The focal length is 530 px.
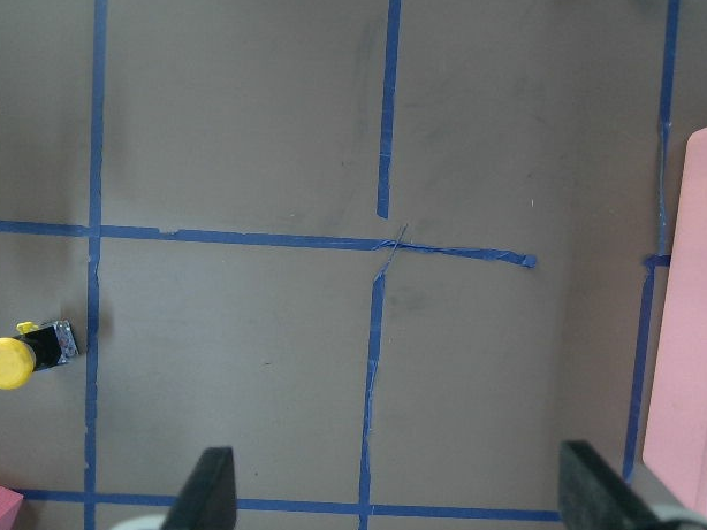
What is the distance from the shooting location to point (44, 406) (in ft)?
1.515

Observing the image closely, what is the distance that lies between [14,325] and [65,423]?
0.095 m

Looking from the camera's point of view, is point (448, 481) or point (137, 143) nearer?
point (137, 143)

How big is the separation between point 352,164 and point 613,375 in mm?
293

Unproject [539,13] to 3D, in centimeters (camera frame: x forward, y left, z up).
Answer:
(44.4, -15.5, 21.0)

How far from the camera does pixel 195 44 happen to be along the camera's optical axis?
17.32 inches

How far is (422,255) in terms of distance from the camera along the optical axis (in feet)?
1.503

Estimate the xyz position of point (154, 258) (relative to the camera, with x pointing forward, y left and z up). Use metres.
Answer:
(0.453, 0.169, 0.006)

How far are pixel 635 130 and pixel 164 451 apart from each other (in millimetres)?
491

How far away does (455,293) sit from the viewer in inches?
18.16

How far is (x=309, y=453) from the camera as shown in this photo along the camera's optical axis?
47.0cm

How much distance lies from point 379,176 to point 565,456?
1.109 ft

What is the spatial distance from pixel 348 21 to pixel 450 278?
0.232 m

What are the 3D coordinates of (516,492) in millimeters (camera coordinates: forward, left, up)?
(476, -145, -203)

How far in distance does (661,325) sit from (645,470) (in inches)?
5.20

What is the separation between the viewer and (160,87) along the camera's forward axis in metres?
0.442

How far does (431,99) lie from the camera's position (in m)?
0.448

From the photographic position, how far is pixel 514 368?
0.467m

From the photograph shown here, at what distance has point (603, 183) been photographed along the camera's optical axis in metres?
0.457
